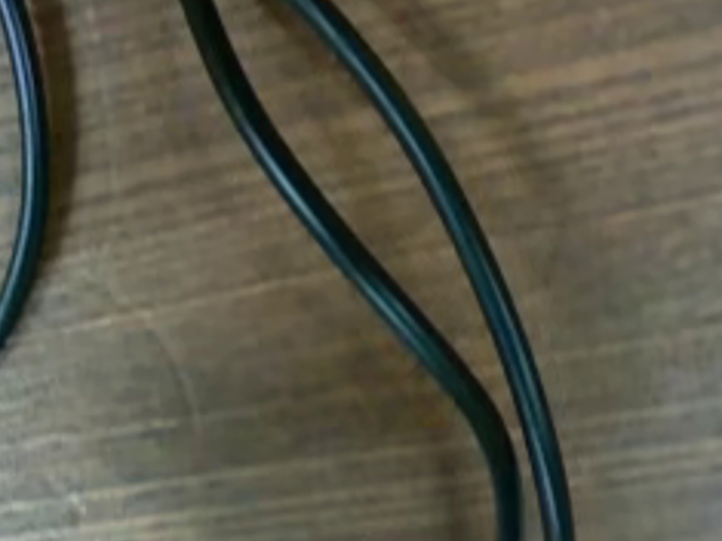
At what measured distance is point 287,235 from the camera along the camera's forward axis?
12.4cm

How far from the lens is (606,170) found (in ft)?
0.40

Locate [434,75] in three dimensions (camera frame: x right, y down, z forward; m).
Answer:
(0.008, -0.023, 0.120)

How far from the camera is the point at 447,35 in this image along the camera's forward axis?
0.12 metres

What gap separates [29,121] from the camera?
0.388 ft

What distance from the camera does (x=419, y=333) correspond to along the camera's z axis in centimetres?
12.2

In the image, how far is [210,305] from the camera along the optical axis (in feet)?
0.41

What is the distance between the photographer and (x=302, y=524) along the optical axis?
13.4 centimetres

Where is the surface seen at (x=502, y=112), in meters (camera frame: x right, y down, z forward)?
(0.016, -0.019, 0.121)

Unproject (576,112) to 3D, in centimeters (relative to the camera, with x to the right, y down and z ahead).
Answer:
(2.5, -1.9, 12.1)

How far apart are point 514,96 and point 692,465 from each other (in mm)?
53

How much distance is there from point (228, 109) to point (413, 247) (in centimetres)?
2.8

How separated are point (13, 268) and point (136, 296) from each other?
0.052 ft

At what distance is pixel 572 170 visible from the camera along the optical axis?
0.12 metres

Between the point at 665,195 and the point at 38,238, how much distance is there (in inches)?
3.02

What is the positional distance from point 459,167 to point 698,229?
3.0cm

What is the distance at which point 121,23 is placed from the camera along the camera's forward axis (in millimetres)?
118
